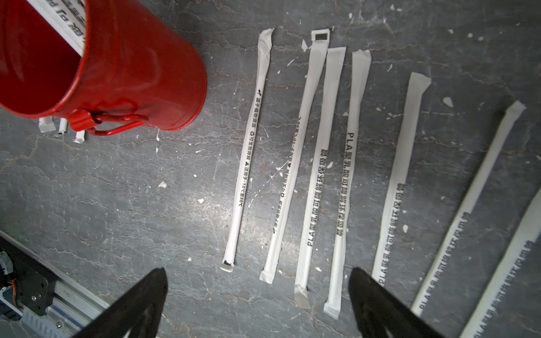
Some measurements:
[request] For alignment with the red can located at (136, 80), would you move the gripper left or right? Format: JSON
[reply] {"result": "left"}
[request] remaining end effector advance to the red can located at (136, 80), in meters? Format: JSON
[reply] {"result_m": 0.072}
